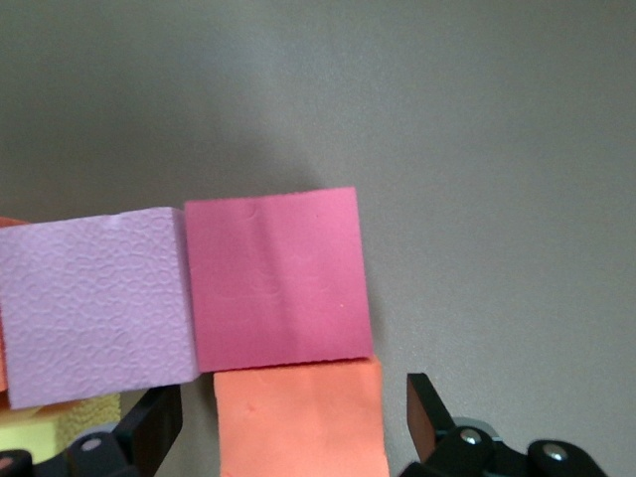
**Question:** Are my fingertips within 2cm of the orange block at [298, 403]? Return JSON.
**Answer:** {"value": false}

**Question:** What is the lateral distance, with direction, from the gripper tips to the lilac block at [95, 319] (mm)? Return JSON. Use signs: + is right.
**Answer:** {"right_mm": -59}

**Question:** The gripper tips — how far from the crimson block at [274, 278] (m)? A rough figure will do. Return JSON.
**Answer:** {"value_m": 0.06}

